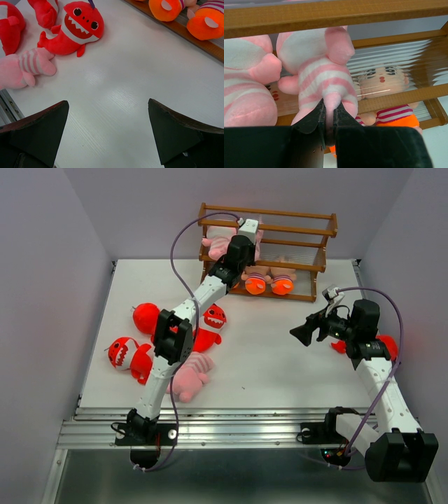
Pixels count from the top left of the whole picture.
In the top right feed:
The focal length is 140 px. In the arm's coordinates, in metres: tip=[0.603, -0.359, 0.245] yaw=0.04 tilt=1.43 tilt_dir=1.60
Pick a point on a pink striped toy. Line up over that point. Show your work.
Pink striped toy: pixel (318, 70)
Spot straight below the gripper: (331, 100)
Offset right in the image ~ -0.013 m
Offset up in the image ~ 0.022 m
Image right, in the arm's axes = (cos(yaw), sin(yaw)) = (cos(0.04), sin(0.04)) = (0.999, 0.040)
Image up, in the arm's axes = (-sin(yaw), cos(yaw)) = (-0.040, 0.999)
Move = offset right * image right + offset up * image up = -0.013 * (0.999, 0.040) + 0.022 * (-0.040, 0.999) = (-0.014, 0.021) m
Goal = tip + move = (0.603, -0.359) + (-0.014, 0.021) = (0.589, -0.338) m
Length of the move = sqrt((-0.014)**2 + 0.021**2) = 0.025 m
Lined up to begin with (within 0.02 m)? 0.025 >= 0.02, so no
